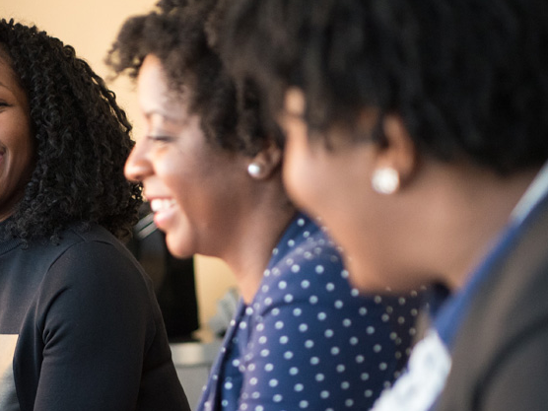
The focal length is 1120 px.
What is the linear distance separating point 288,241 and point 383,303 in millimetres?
170

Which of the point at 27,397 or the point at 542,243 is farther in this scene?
the point at 27,397

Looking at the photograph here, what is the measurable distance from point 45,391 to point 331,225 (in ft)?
2.90

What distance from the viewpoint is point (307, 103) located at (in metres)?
0.67

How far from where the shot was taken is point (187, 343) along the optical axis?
2.93m

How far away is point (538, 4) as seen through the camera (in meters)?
0.63

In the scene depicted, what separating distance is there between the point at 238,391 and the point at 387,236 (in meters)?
0.44

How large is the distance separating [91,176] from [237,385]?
758 mm

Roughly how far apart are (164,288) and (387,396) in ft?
7.91

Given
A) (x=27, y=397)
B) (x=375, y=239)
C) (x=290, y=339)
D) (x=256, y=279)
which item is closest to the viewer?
(x=375, y=239)

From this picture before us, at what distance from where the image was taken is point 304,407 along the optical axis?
0.95 metres

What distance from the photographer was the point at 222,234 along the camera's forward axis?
120 centimetres

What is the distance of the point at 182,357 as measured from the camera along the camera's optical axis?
112 inches

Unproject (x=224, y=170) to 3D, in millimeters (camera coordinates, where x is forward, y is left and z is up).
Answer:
(1177, 52, 37)

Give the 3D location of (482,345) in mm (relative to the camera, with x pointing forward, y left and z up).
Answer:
(577, -108, -73)

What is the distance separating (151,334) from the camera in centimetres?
165

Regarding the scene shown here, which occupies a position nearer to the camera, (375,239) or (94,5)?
(375,239)

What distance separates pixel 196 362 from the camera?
283cm

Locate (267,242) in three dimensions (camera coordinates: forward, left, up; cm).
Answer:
(119, 1, -4)

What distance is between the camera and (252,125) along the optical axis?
114 centimetres

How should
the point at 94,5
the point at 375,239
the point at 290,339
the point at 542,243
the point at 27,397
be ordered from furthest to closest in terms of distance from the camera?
the point at 94,5, the point at 27,397, the point at 290,339, the point at 375,239, the point at 542,243

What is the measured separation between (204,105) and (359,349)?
1.07 ft
